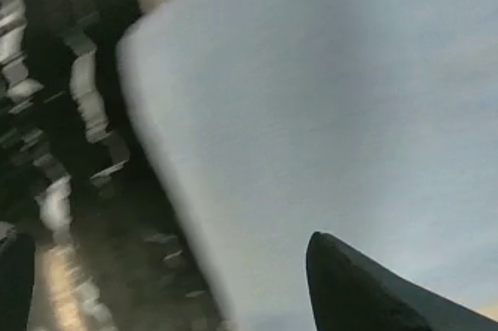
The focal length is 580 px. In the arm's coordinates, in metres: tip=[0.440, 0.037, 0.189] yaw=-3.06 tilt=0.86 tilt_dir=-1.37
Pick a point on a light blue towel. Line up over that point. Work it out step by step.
Light blue towel: pixel (403, 70)
Spot straight below the gripper: (205, 214)
Gap right in the picture ≈ 0.078 m
Gap up in the picture ≈ 0.058 m
Picture right, in the arm's axes = (cos(yaw), sin(yaw)) = (cos(-3.06), sin(-3.06)) = (-0.997, -0.082)
Picture up, in the arm's axes = (-sin(yaw), cos(yaw)) = (0.082, -0.997)
Move = gap right × picture right + gap up × picture up = 0.078 × (-0.997, -0.082) + 0.058 × (0.082, -0.997) = (-0.073, -0.064) m
Goal = tip + move = (0.440, 0.037) + (-0.073, -0.064) = (0.367, -0.027) m
Distance to move = √((-0.073)² + (-0.064)²) = 0.097 m
Lined up already (within 0.02 m)? 0.097 ≥ 0.02, so no
